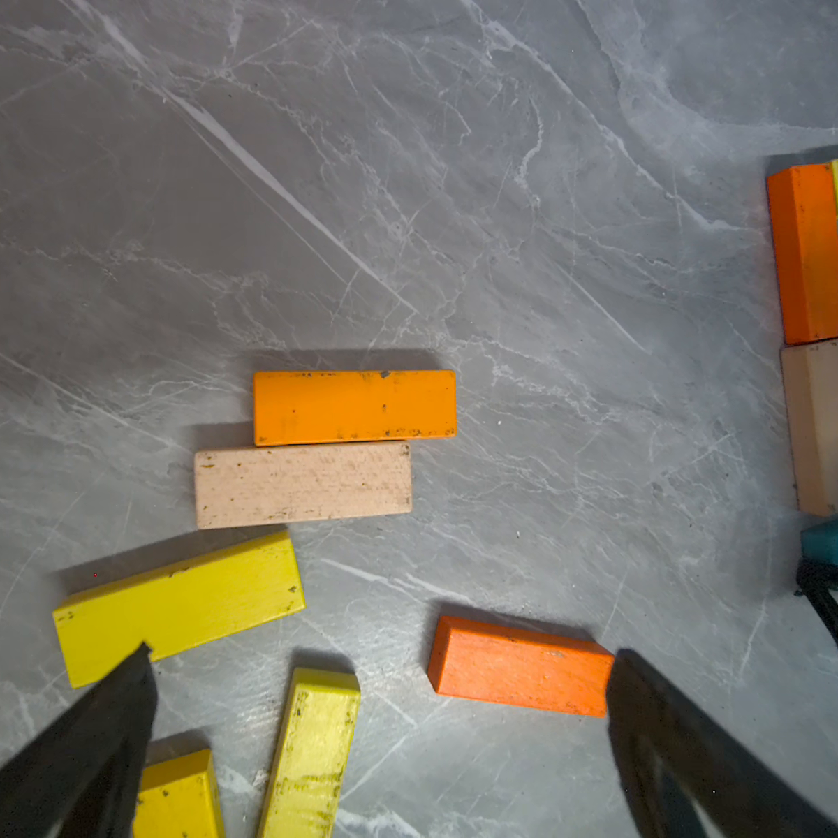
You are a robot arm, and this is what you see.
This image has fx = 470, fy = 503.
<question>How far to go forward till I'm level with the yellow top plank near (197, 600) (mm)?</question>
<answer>72 millimetres from the fingertips.</answer>
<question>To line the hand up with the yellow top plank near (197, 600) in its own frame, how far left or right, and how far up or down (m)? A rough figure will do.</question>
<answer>Shift 0.07 metres to the left and 0.06 metres down.</answer>
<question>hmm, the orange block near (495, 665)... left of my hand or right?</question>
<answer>I'm going with right.</answer>
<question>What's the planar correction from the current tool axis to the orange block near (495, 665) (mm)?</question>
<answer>Aligning the claw with the orange block near (495, 665) in gripper coordinates takes 50 millimetres to the right and 104 millimetres down.</answer>
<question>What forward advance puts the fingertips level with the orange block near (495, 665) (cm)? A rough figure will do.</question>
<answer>8 centimetres in the pointing direction.</answer>
